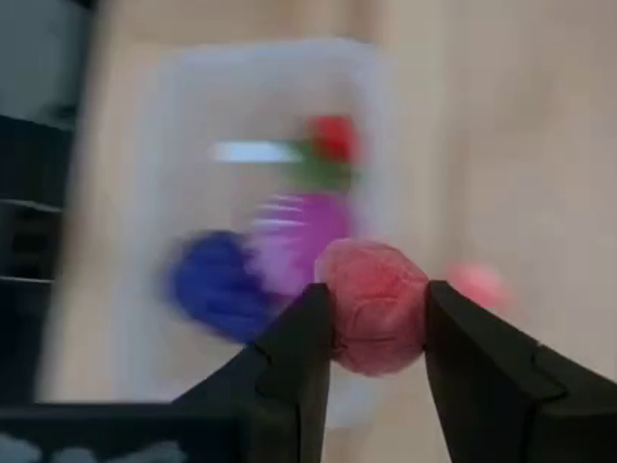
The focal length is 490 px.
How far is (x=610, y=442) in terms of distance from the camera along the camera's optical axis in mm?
43

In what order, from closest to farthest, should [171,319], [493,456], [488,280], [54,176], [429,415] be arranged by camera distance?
1. [493,456]
2. [488,280]
3. [429,415]
4. [171,319]
5. [54,176]

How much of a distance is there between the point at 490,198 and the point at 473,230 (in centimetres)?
1.8

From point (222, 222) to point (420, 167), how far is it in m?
0.115

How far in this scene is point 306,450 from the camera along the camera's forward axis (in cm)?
6.9

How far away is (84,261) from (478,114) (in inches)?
9.57

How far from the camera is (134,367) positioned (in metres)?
0.278

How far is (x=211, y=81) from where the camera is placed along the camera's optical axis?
29.6cm

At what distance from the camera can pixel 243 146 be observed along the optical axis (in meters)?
0.284

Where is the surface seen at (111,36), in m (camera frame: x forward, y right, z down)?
(0.321, -0.130, -0.128)

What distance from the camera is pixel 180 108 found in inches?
11.77

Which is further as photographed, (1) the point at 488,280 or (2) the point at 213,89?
(2) the point at 213,89

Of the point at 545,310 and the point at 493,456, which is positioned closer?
the point at 493,456

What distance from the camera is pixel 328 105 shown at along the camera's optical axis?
27.4cm

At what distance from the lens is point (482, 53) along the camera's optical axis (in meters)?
0.257

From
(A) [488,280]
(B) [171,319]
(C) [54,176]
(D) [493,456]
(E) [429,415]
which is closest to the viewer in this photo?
(D) [493,456]

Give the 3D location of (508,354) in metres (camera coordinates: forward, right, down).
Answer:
(0.069, 0.029, 0.018)

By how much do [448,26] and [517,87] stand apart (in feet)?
0.172

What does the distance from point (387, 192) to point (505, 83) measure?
86 millimetres

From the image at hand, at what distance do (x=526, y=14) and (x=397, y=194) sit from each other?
12.1 centimetres

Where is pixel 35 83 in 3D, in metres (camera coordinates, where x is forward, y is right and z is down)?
(1.294, -0.720, -0.392)

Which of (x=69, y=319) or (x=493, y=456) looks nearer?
(x=493, y=456)

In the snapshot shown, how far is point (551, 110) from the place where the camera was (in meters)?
0.243
